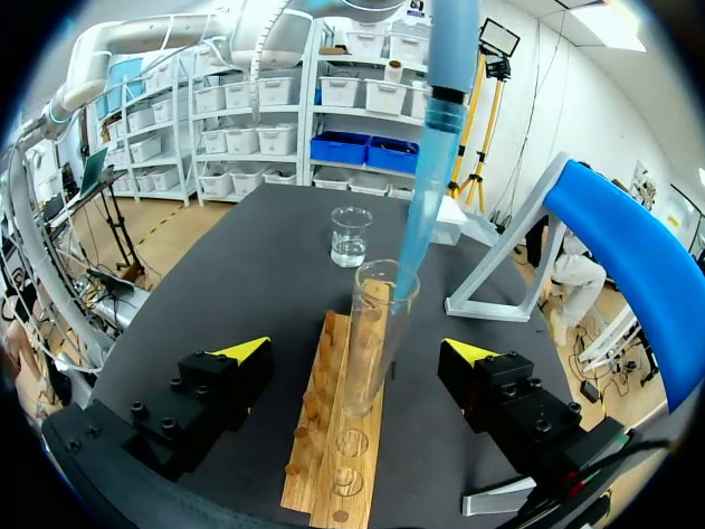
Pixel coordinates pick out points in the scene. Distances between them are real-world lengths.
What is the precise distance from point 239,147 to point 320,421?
2.10 meters

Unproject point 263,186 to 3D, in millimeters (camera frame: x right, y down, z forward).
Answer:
(-269, -233, 646)

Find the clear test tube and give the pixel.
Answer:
(374, 339)

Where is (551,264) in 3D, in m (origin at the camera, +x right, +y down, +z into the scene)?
(0.285, 0.002, 0.250)

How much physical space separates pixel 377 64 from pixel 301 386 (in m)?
1.85

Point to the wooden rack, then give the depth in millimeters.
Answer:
[332,446], 121 millimeters

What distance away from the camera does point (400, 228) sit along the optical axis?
51.3cm

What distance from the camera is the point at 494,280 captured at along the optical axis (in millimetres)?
404

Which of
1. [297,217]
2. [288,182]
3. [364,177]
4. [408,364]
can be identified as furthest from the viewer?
[364,177]

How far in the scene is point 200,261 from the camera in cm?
36.6

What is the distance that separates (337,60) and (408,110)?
2.112 feet

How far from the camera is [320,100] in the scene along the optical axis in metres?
1.50

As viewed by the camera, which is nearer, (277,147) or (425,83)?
(425,83)

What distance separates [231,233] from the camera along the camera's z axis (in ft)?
1.45

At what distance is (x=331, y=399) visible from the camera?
211mm

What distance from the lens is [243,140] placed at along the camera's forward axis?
1.62 metres

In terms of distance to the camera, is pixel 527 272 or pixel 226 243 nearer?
pixel 226 243

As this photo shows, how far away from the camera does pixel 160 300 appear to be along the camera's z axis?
0.929 ft

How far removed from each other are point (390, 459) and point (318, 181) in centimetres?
190.9
